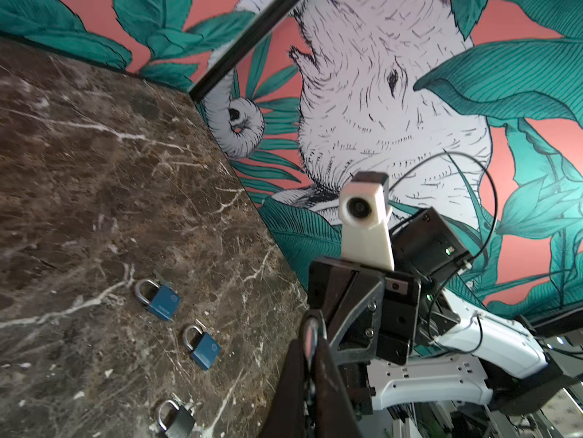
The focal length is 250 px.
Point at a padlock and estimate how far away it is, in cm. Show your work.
Position in the image: (165, 302)
Edges: (136, 283), (175, 310)
Size in pixels = sqrt((175 - 136)**2 + (310 - 283)**2) = 47 px
True size ~ 6.4 cm
Distance = focal length * true size / size in pixels = 250 * 6.4 / 47 = 34.0 cm
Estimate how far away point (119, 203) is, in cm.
38.0
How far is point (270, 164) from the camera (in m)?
0.75
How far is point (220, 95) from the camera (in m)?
0.76
